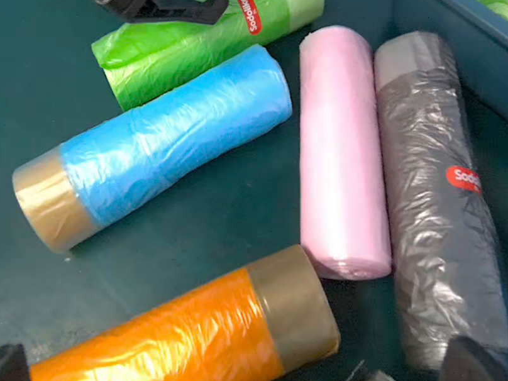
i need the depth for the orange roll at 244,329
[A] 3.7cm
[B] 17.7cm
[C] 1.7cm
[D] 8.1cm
[B]
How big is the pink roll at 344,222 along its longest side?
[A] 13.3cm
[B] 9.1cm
[A]
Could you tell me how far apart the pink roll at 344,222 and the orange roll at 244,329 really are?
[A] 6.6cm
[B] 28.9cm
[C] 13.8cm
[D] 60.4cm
[A]
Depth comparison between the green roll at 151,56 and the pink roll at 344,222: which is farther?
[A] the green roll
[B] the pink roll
[A]
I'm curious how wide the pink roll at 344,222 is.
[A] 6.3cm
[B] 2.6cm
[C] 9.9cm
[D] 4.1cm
[D]
